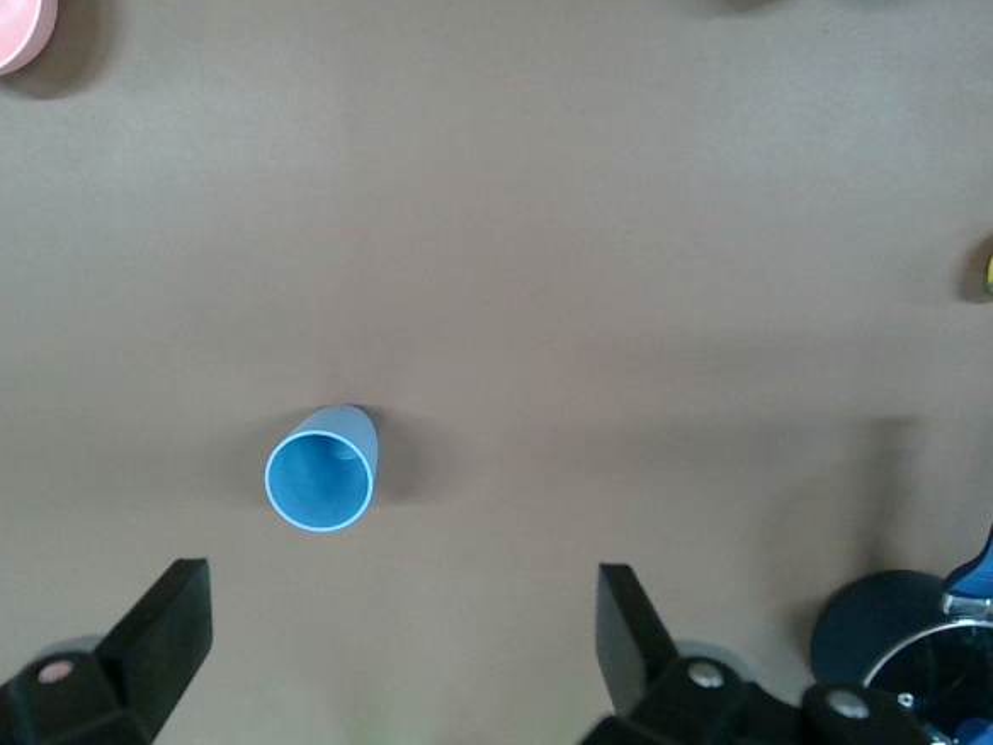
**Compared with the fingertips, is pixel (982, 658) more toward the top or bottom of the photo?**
Pixel (982, 658) is closer to the bottom edge than the fingertips.

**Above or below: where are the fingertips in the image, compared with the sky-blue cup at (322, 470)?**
In the image, the fingertips are below the sky-blue cup at (322, 470).

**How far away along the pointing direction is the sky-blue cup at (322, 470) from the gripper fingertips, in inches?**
I'd say 15 inches.

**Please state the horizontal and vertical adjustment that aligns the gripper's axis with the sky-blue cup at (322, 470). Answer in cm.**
The in-plane displacement from the gripper axis to the sky-blue cup at (322, 470) amounts to 9 centimeters left and 9 centimeters down.

